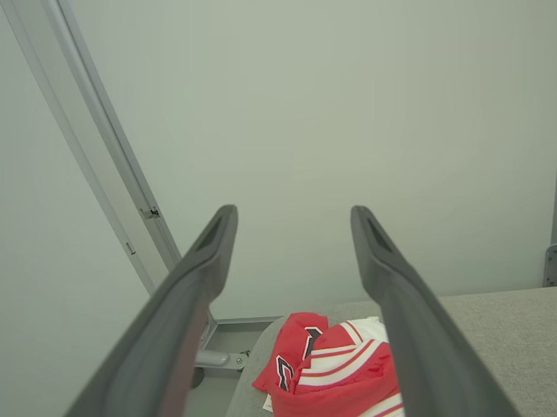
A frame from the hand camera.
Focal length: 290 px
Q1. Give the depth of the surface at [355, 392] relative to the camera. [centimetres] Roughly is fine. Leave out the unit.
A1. 27

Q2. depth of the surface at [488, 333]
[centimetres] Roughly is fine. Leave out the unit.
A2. 33

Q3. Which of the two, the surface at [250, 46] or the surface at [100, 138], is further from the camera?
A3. surface at [100, 138]

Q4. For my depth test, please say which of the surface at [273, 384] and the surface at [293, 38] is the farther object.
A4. surface at [293, 38]

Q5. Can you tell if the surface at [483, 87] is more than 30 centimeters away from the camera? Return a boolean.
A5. True

